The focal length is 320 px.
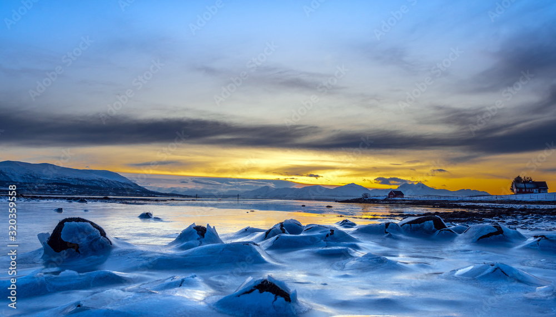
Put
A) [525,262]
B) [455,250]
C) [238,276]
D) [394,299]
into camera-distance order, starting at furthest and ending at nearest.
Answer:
[455,250], [525,262], [238,276], [394,299]

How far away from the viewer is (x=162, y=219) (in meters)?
16.6

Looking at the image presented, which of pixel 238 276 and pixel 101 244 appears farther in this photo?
pixel 101 244

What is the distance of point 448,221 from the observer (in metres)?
17.5

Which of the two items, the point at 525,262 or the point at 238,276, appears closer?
the point at 238,276

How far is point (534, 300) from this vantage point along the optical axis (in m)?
4.24

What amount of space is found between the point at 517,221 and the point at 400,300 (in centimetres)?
1630

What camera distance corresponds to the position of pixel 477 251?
8141 mm

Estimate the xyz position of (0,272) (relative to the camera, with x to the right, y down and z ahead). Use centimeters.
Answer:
(-479, 197, 544)

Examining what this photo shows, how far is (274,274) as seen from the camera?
5.66 m

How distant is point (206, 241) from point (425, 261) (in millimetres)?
5203

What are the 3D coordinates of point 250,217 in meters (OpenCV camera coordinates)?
(-1.71, 3.66, 19.56)

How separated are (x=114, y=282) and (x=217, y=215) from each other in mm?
16508

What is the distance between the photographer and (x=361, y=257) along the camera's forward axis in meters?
6.66

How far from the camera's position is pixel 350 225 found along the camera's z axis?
13.4m

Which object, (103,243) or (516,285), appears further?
(103,243)

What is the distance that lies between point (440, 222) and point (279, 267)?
24.9ft

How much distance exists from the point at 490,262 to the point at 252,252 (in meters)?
5.16

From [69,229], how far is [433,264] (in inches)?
314

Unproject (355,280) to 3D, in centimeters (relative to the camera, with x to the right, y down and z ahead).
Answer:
(129, 205, 527)

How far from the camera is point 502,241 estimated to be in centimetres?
929

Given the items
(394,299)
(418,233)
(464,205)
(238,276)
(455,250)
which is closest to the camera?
(394,299)

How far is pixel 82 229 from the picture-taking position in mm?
7184
